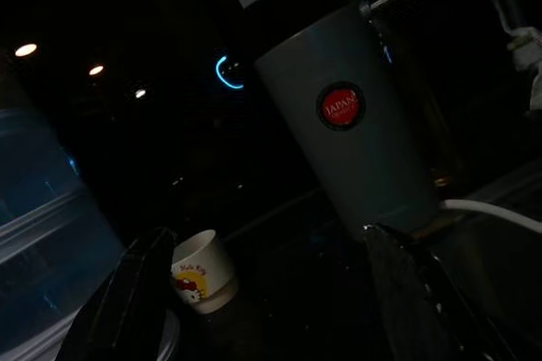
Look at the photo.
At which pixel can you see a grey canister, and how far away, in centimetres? (354, 134), 38.7 cm
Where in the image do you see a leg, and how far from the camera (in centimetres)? I can't spot any leg.
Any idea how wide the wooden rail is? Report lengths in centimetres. I don't see a wooden rail.
